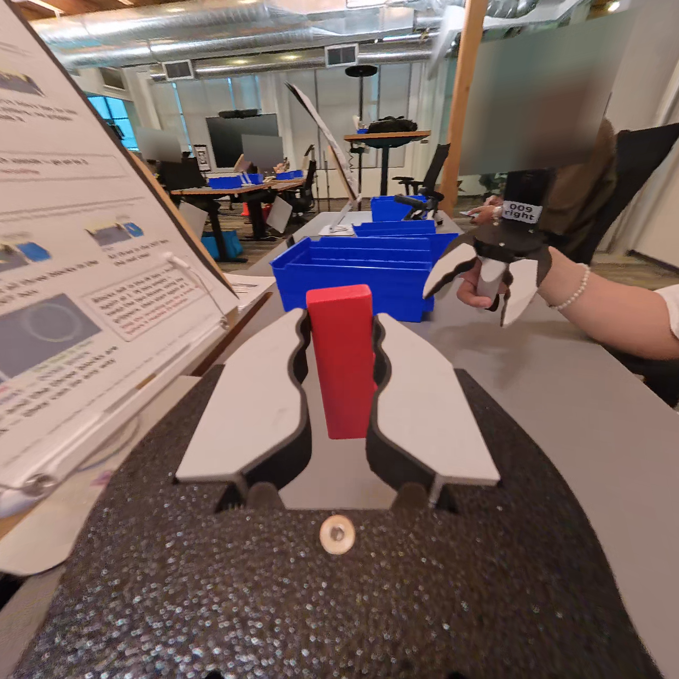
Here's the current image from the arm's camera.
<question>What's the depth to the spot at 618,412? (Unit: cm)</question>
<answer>32.2</answer>
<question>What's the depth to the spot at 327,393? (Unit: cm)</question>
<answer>15.5</answer>
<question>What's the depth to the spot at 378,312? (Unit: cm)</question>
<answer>52.0</answer>
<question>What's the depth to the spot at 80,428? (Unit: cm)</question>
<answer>19.0</answer>
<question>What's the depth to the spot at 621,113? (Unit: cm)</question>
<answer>284.0</answer>
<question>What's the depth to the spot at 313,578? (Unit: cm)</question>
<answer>4.4</answer>
